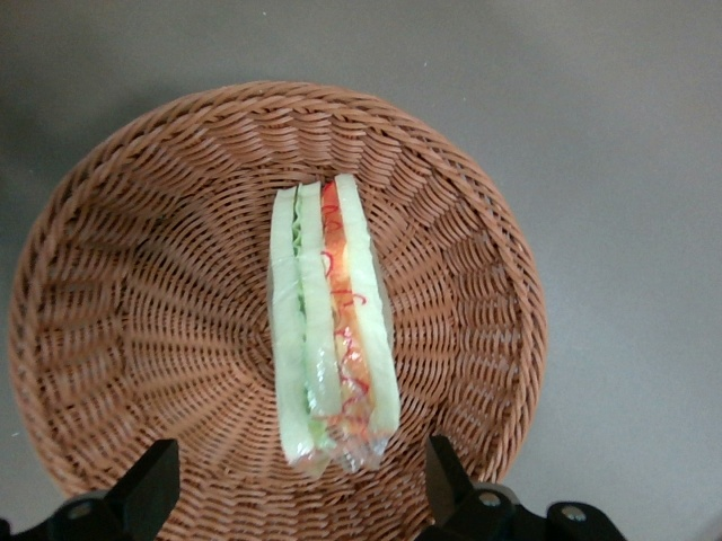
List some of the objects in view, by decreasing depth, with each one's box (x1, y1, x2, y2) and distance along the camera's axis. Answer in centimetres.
brown wicker basket: [9, 82, 546, 541]; 27.0 cm
wrapped sandwich: [268, 175, 400, 477]; 17.2 cm

